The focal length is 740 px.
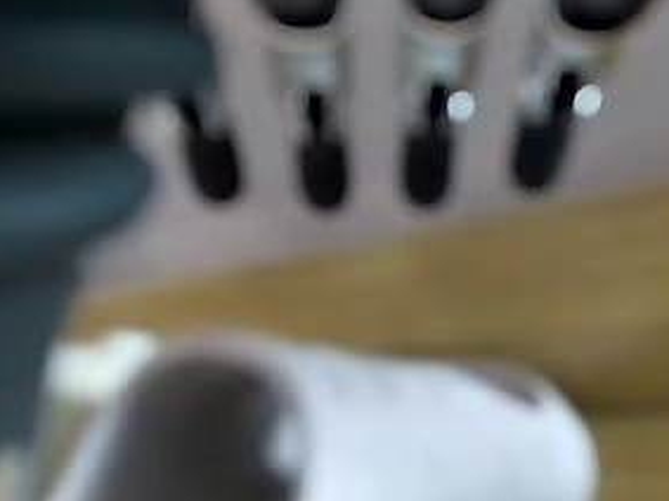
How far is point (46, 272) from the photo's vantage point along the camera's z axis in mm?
64

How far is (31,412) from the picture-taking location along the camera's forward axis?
2.95 inches

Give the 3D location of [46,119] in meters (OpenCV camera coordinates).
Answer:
(-0.021, -0.010, 0.059)

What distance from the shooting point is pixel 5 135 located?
0.059m

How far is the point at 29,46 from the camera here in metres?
0.056

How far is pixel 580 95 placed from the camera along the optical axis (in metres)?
0.137

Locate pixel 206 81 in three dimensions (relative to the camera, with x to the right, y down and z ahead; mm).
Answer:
(-11, -15, 69)

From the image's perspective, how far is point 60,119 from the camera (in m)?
0.060

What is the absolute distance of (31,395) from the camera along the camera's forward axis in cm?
7.3

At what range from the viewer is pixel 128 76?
61 millimetres

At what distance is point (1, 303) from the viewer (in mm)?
63
